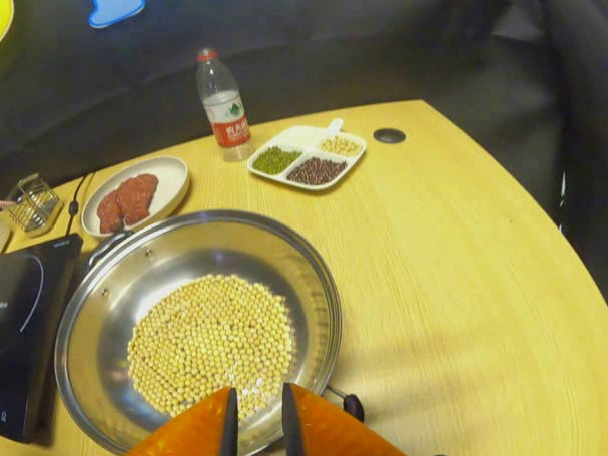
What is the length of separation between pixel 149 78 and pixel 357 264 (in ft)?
1.741

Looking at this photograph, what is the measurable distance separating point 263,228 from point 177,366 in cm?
17.4

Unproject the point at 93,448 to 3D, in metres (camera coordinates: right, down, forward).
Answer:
(-0.204, 0.253, 0.199)

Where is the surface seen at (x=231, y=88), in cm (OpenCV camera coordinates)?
(-10.2, -24.7, 44.8)

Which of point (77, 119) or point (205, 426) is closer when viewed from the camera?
point (205, 426)

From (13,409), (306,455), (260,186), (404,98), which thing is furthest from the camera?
(404,98)

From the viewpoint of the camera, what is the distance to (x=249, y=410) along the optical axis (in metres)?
0.223

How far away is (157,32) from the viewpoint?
17.20 inches

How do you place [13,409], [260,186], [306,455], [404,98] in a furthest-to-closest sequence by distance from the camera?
[404,98], [260,186], [13,409], [306,455]

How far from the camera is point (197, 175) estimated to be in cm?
53.4

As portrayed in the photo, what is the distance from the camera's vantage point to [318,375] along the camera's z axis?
213 mm

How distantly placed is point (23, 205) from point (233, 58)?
0.535m

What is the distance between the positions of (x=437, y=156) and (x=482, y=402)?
393 millimetres

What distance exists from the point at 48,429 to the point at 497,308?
0.514 metres

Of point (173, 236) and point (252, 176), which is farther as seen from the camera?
point (252, 176)

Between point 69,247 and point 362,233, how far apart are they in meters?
0.394

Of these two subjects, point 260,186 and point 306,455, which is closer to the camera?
point 306,455

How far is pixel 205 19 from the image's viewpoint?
17.35 inches

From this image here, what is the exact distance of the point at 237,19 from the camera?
1.487ft

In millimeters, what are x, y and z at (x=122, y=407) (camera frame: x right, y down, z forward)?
(-158, 183, 214)

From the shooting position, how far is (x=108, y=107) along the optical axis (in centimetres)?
52.6

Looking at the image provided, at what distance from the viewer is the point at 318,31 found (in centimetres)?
49.1

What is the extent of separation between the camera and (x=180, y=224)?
0.331 meters
